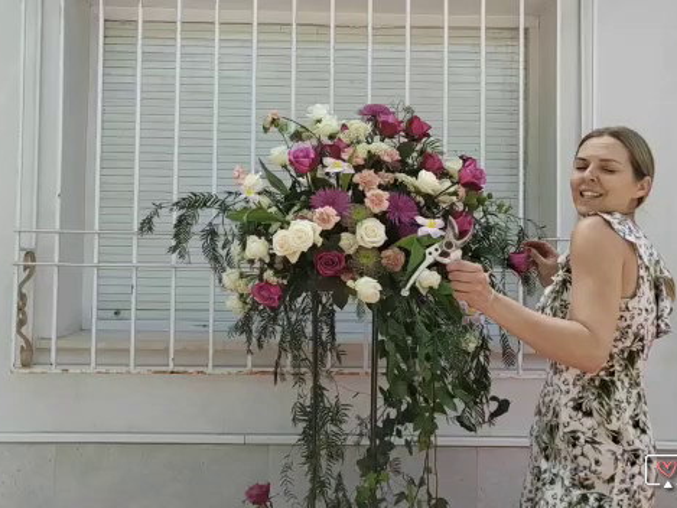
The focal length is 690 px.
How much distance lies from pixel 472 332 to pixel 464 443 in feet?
2.98

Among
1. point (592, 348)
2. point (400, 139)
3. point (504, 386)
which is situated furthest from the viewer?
point (504, 386)

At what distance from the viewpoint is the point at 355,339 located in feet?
7.96

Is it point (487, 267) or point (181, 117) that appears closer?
point (487, 267)

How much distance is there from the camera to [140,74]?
253 centimetres

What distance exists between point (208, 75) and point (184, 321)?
3.10ft

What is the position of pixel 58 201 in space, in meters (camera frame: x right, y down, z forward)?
(-0.97, -0.18, 2.42)

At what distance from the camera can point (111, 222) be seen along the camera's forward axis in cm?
267

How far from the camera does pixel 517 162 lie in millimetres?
2669

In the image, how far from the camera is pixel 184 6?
2658 millimetres

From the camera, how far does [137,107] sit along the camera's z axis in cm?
241

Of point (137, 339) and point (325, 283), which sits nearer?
point (325, 283)

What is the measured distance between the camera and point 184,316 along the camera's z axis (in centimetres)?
264

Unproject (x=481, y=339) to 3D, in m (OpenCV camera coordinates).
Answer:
(0.36, 0.22, 1.74)

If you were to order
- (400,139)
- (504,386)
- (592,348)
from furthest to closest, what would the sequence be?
1. (504,386)
2. (400,139)
3. (592,348)

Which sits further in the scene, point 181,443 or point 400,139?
point 181,443

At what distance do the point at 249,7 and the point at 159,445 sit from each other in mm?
1644

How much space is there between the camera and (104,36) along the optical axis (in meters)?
2.71

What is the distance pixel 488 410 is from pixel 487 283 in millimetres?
918

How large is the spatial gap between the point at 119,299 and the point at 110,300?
1.4 inches

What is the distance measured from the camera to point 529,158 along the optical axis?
2684 mm

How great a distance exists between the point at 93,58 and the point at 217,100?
624 millimetres

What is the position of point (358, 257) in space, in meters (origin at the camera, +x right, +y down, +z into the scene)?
(0.04, 0.01, 1.46)
